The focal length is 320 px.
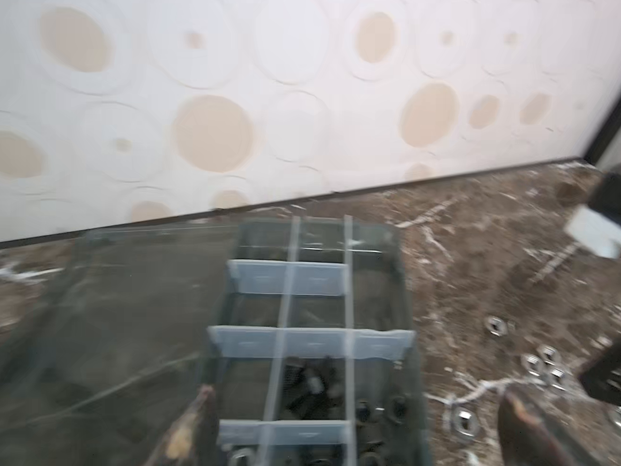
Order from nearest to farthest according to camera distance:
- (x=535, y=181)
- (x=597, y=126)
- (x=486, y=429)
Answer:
1. (x=486, y=429)
2. (x=535, y=181)
3. (x=597, y=126)

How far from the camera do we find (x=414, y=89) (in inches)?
18.65

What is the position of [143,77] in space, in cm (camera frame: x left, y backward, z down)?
(19.1, -40.2, -17.1)

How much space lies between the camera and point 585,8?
43.2cm

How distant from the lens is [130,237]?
1.514 ft

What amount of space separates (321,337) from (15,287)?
0.36 metres

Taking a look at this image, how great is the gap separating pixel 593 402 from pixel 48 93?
2.170 ft

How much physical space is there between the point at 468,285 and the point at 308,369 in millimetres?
232

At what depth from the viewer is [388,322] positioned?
36.3cm

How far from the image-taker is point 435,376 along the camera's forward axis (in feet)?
1.05

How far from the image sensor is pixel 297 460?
0.903 feet

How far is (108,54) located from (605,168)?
0.91 metres

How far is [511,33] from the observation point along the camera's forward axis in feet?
1.45

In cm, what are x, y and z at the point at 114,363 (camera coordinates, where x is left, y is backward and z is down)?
(18.8, -34.9, 11.9)

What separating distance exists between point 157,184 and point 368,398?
39.3 cm

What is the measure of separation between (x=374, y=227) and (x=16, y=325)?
39.4cm

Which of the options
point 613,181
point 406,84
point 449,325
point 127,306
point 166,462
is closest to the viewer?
point 166,462

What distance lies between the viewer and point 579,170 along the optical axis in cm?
56.8

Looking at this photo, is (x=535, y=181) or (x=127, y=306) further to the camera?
(x=535, y=181)

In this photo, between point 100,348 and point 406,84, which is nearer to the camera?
point 100,348

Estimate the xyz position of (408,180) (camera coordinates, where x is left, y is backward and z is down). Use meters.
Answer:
(-0.190, -0.587, -0.094)

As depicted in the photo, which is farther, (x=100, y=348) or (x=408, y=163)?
(x=408, y=163)

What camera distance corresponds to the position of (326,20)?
15.49 inches
